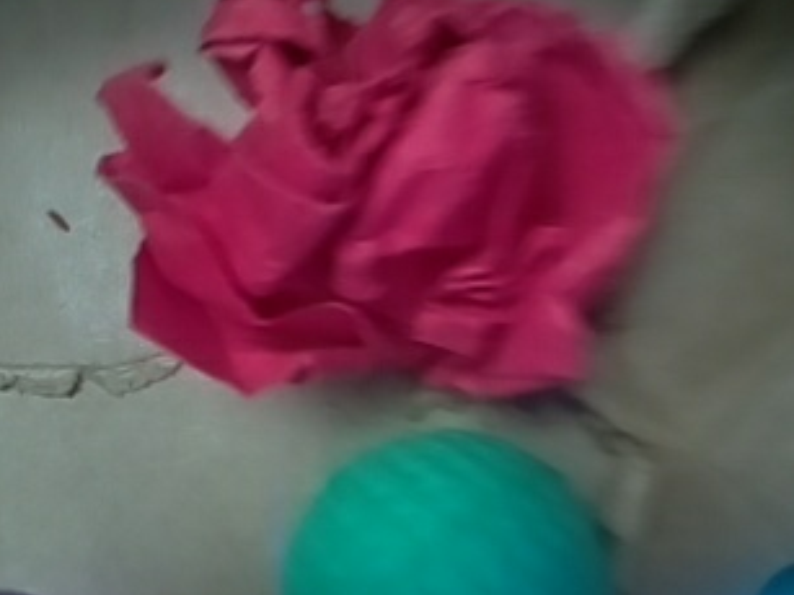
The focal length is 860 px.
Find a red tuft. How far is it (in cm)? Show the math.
Position in the image: (397, 213)
Opposite edges: (98, 172), (654, 178)
Span in the image = √((654 − 98)² + (178 − 172)²) = 556 px
Real span ≈ 5.9 cm
Depth = focal length × real span / span in the image = 860 × 5.9 / 556 = 9.1 cm
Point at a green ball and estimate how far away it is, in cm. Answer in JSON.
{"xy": [451, 591], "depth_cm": 8.7}
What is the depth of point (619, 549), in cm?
11.5
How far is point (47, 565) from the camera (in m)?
0.124
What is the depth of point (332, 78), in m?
0.093
